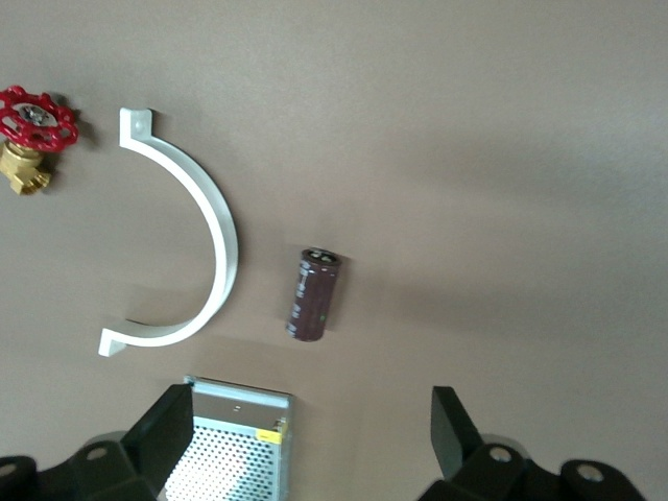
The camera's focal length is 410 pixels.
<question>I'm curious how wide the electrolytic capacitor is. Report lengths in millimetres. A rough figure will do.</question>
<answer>25mm.</answer>
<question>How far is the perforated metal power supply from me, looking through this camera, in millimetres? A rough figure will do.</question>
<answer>319mm.</answer>
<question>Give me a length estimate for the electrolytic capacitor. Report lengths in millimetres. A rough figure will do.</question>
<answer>66mm.</answer>
